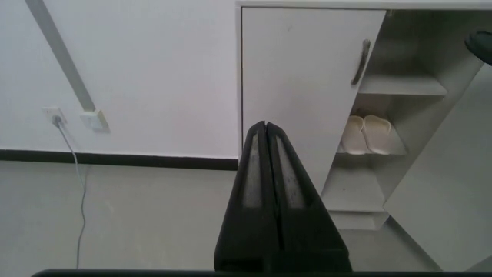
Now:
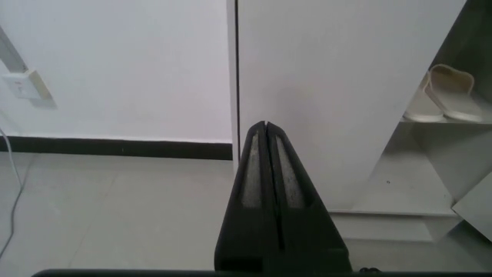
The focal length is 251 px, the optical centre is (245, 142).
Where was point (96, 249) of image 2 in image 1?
[144, 234]
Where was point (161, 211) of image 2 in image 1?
[187, 208]
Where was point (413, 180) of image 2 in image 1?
[361, 187]
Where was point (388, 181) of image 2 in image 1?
[344, 188]
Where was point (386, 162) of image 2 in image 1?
[345, 175]
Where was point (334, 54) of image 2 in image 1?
[293, 127]
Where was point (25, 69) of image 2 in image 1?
[94, 109]
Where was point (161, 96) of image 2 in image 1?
[187, 127]
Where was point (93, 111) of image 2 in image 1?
[137, 136]
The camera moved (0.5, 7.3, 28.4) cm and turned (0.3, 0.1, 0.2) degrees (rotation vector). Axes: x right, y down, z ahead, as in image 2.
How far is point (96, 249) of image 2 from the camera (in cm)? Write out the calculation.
Match in image 1: (144, 234)
Lens distortion: small
With the camera's turn undone = (144, 234) rotated by (-0.3, -0.1, -0.2) degrees = (144, 236)
Shift in x = 144 − 96 = 48 px
Pixels from centre = 144 − 245 = -101 px
Depth = (focal length × move right − pixels from centre × move ahead) ÷ shift = (251 × 0.5 − (-101) × 28.4) ÷ 48 = (125.5 − (-2868.4)) ÷ 48 = 2993.9 ÷ 48 = 62.4 cm
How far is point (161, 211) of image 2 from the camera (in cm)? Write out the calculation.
Match in image 1: (187, 208)
Lens distortion: small
With the camera's turn undone = (187, 208) rotated by (-0.3, -0.1, -0.2) degrees = (187, 210)
Shift in x = 187 − 161 = 26 px
Pixels from centre = 187 − 245 = -58 px
Depth = (focal length × move right − pixels from centre × move ahead) ÷ shift = (251 × 0.5 − (-58) × 28.4) ÷ 26 = (125.5 − (-1647.2)) ÷ 26 = 1772.7 ÷ 26 = 68.2 cm
